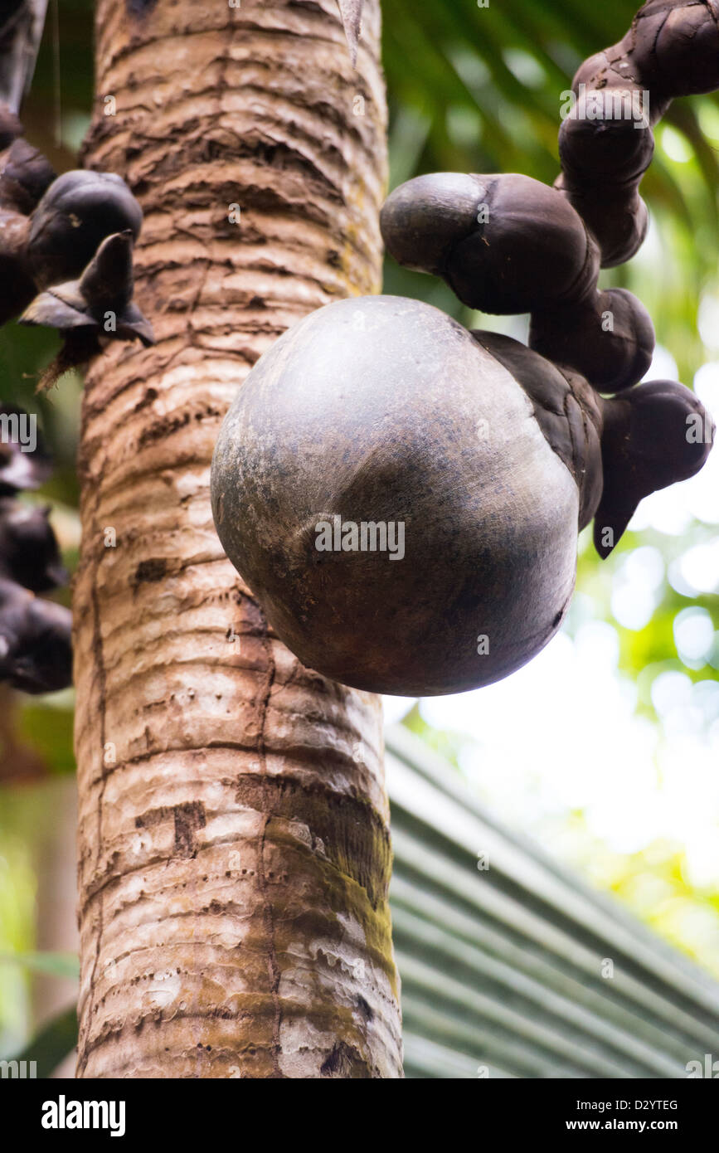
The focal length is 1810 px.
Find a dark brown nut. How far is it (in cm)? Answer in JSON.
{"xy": [408, 479], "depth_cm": 125.6}
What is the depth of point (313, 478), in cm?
126.7
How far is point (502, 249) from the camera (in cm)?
136.1
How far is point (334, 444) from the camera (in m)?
1.260
